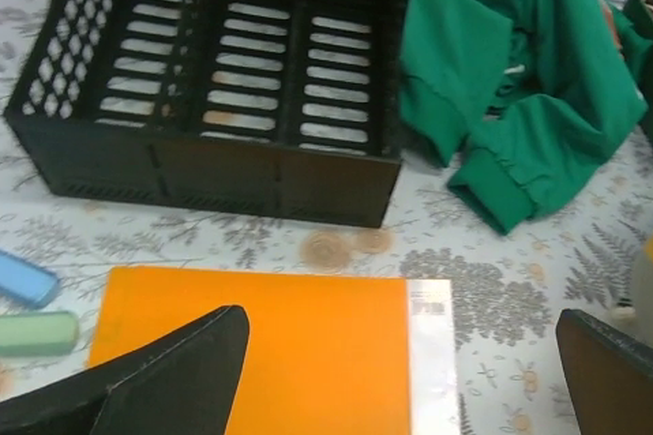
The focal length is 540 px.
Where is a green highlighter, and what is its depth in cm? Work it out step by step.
Position in the image: (40, 333)
Opposite edges: (29, 313), (30, 354)
Span in pixels = sqrt((30 - 29)**2 + (354 - 313)**2) = 41 px
Real span ~ 2.6 cm
Distance from the camera = focal length * real span / span in pixels = 540 * 2.6 / 41 = 34.2 cm
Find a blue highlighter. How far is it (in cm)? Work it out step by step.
Position in the image: (22, 280)
Opposite edges: (7, 294), (23, 260)
Span in pixels = sqrt((23 - 7)**2 + (294 - 260)**2) = 38 px
Real span ~ 2.4 cm
Distance from the camera = focal length * real span / span in pixels = 540 * 2.4 / 38 = 34.1 cm
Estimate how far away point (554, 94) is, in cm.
51.7
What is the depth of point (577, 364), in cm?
13.5
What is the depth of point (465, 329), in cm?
42.0
